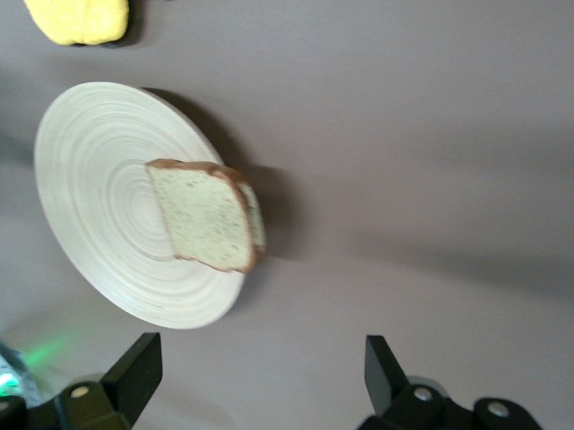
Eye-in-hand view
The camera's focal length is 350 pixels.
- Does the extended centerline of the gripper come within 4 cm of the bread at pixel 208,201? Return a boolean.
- False
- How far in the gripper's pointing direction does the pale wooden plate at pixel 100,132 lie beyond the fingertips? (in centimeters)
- 24 cm
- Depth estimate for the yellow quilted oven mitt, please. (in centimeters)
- 34 cm
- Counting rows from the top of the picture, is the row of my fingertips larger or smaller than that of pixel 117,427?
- Smaller
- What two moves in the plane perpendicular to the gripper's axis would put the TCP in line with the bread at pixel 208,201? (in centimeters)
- Left 6 cm / up 6 cm
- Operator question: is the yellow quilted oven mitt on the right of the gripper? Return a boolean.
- False
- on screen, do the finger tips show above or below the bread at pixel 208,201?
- Below
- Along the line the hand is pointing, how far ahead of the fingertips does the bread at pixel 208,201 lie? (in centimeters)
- 17 cm
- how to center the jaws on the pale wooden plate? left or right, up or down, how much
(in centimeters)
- Left 20 cm / up 13 cm
